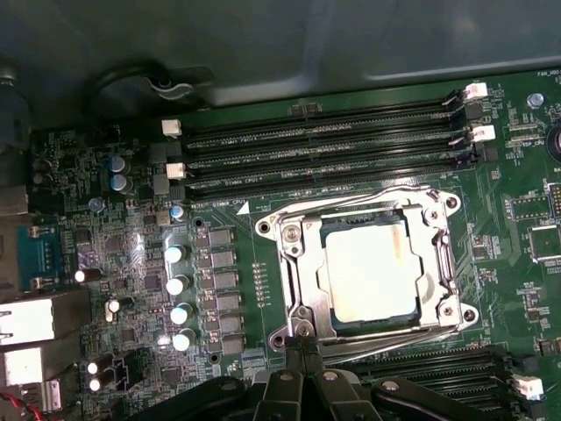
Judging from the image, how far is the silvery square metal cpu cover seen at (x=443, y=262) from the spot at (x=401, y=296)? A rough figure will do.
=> 1 inch
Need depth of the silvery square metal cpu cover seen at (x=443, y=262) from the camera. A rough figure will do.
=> 6 inches
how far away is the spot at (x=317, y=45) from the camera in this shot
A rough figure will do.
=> 5 inches
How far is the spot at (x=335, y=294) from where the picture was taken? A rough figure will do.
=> 6 inches
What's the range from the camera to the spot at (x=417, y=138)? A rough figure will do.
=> 7 inches
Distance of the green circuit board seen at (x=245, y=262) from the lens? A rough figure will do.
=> 7 inches
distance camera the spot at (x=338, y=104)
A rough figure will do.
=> 7 inches
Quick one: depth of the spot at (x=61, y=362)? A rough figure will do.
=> 6 inches
